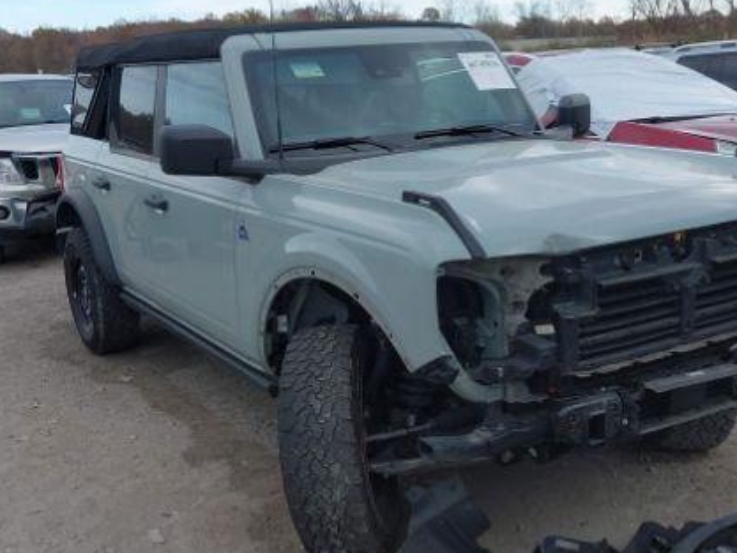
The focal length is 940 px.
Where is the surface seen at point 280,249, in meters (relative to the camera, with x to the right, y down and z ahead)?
(-0.35, -0.11, 3.74)

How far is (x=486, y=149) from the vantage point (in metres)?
4.09

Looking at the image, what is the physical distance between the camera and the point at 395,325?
309 centimetres

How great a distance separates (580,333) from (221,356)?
6.73 ft

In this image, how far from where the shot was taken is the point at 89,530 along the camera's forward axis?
4006 mm

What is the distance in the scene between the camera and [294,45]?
4.31m

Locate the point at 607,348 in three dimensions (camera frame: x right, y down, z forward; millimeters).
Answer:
(779, 237, 3109)

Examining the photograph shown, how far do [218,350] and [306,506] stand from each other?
4.64 ft

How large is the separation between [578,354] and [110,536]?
2159mm

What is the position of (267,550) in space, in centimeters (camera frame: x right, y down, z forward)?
(-40, 109, 378)

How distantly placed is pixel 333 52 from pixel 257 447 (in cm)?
199

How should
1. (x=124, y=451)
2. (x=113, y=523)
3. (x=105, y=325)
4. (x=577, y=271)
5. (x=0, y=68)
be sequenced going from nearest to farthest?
1. (x=577, y=271)
2. (x=113, y=523)
3. (x=124, y=451)
4. (x=105, y=325)
5. (x=0, y=68)

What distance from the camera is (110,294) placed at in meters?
6.02

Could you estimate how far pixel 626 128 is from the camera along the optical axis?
6624mm

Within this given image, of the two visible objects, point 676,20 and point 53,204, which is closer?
point 53,204

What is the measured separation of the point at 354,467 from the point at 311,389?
1.00 ft

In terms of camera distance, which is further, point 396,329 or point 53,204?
point 53,204

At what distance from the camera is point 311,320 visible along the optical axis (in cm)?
379

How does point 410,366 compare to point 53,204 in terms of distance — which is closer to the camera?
point 410,366

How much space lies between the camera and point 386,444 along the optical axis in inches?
134

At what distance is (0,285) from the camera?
28.8 ft

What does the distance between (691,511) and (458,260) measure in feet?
5.87

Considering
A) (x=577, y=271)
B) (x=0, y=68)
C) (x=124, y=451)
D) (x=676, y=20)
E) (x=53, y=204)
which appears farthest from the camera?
(x=0, y=68)
